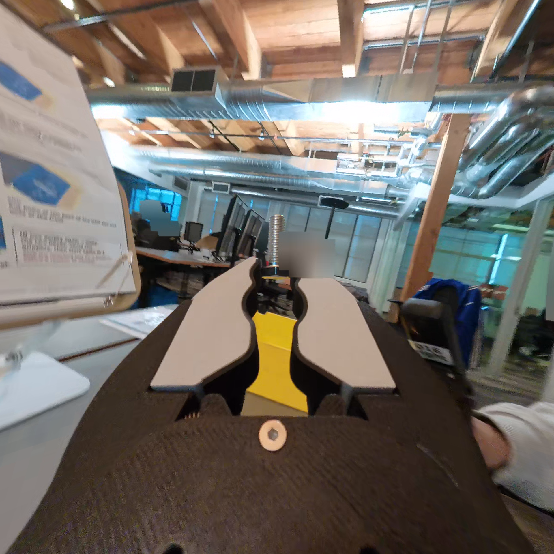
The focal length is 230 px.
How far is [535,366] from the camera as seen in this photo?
3.75 metres

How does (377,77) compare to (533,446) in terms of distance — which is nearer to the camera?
(533,446)

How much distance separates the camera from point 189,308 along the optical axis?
0.09 metres

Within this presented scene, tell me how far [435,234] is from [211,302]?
122.21 inches

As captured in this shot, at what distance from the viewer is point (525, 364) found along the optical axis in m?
3.83

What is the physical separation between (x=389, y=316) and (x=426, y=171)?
7.262 feet

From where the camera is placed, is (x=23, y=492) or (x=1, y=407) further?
(x=1, y=407)

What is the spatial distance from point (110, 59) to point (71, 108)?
5.02 metres

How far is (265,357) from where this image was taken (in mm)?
404

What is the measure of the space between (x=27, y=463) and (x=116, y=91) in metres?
4.68

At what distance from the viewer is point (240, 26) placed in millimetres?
2503

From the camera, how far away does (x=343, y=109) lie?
242.1cm

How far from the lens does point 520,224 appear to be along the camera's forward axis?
160.91 inches

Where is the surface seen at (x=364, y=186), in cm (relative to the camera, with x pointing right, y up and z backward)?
(184.9, 190.3, -489.0)

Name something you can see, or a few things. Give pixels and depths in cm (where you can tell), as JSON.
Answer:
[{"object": "silver threaded bolt", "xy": [275, 237]}, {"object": "yellow bin", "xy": [274, 351], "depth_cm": 39.7}, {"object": "printed sheet", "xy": [56, 194], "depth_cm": 30.1}]

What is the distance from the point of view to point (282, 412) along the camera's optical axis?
1.274 ft

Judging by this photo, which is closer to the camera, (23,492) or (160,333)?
(160,333)

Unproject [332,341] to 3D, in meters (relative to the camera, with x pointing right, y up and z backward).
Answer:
(0.018, -0.021, -0.076)
